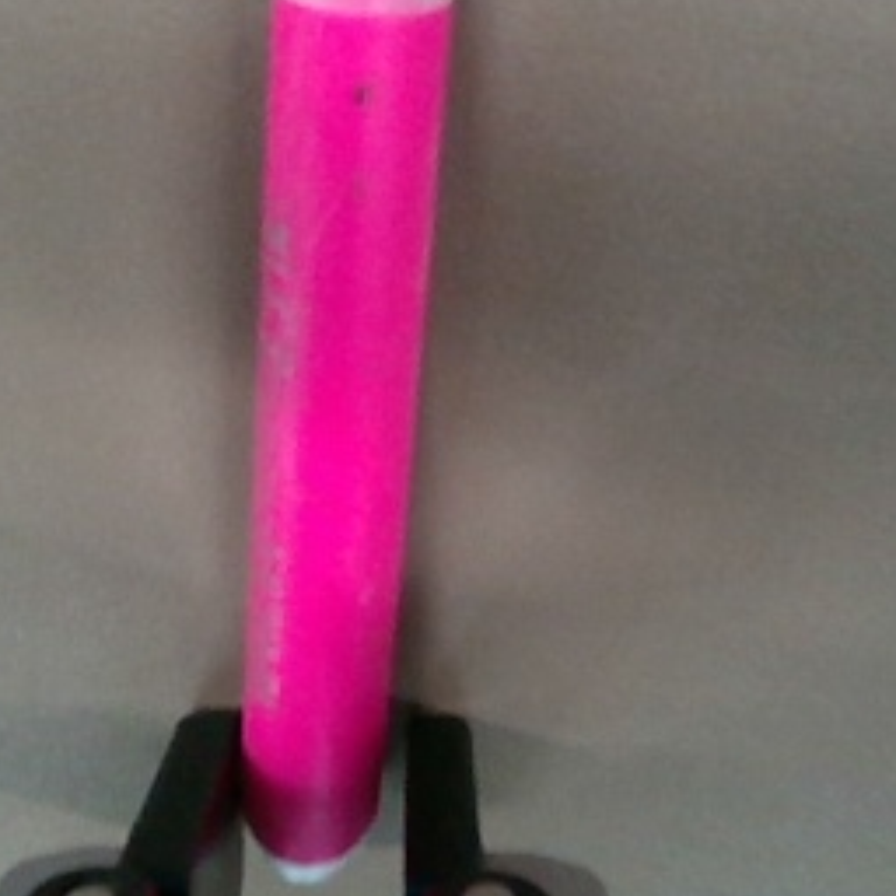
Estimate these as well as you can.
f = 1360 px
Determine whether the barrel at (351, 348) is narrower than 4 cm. yes
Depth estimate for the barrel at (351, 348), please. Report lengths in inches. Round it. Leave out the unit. 5
